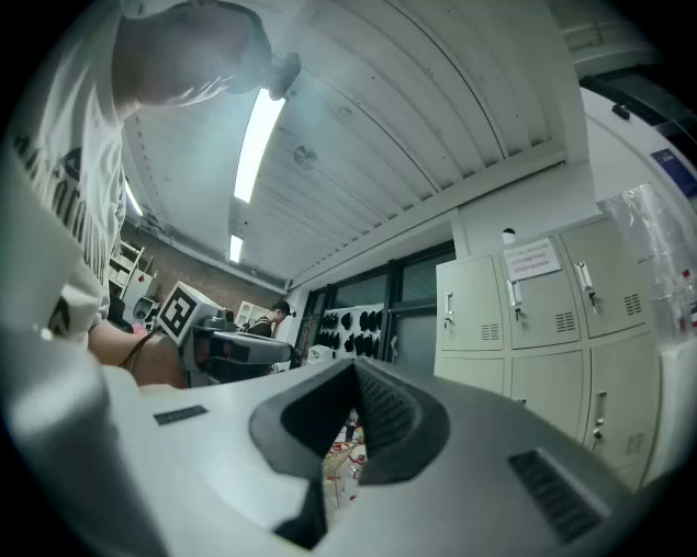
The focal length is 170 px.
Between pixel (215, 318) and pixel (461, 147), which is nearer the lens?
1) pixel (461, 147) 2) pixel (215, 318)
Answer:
2
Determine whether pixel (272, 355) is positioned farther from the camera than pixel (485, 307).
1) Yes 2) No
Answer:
2
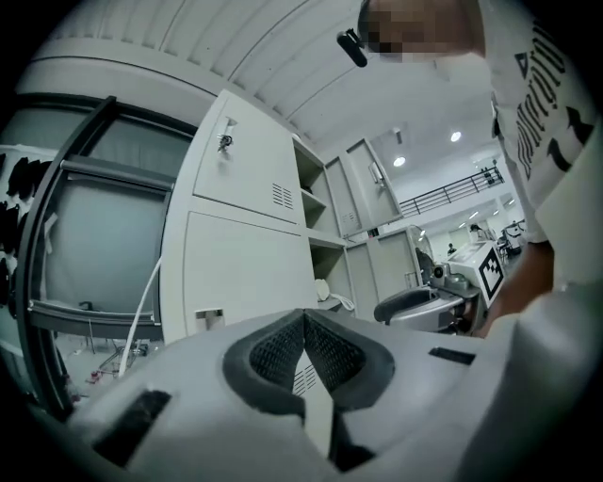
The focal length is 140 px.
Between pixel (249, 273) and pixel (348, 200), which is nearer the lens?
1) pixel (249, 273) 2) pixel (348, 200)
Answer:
1
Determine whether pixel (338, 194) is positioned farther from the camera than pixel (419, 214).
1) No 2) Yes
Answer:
1
